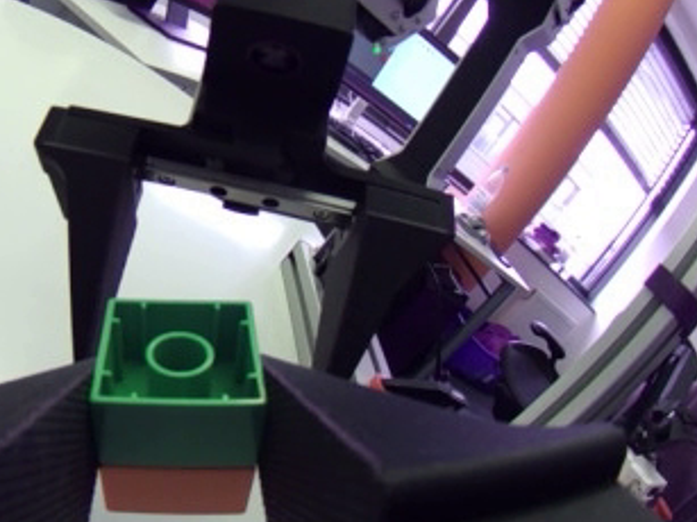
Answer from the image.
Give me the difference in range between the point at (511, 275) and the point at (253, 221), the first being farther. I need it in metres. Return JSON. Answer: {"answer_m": 1.27}
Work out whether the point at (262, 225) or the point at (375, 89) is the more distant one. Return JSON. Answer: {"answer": "point at (375, 89)"}
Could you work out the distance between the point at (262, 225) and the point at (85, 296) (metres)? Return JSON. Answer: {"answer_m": 0.50}
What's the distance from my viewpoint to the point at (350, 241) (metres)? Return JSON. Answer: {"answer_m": 0.19}
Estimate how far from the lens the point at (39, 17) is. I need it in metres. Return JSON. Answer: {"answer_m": 0.74}
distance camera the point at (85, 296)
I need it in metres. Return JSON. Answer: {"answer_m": 0.16}
